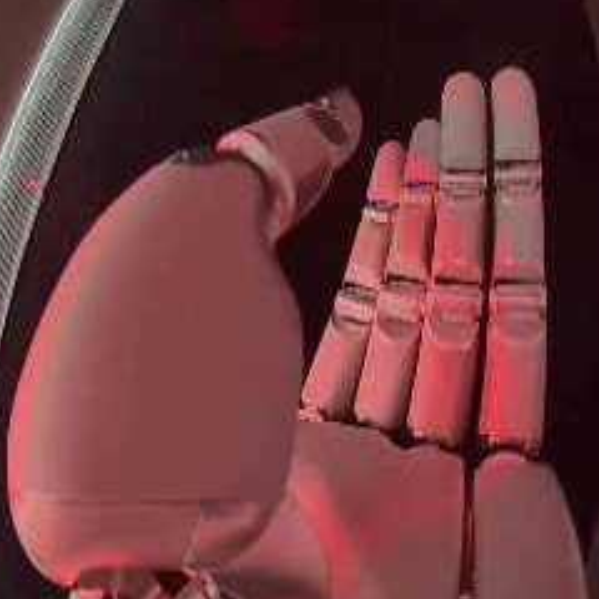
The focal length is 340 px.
From this vantage point, how far off is the point at x=11, y=111? 100.9 cm
Not the pixel distance, the real one: how far is the point at x=26, y=208 from the point at x=11, y=111? 37.0 cm
Range to the point at x=26, y=208? 105.6 cm
Camera distance of the point at x=26, y=13? 94.6 cm
Is the point at x=6, y=36 nearer than 180 cm to the camera or not? yes
Tell me how far into the scene the point at x=51, y=173 sits, measured from the camera. 110.2 cm
